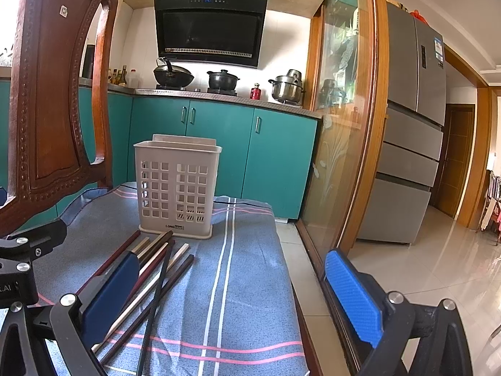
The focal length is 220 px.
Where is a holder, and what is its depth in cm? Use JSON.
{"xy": [176, 188], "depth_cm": 35.0}
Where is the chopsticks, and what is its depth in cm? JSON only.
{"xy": [154, 281], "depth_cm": 24.4}
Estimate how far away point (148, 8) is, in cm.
152.0
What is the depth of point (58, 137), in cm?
28.8
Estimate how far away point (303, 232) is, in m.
1.38
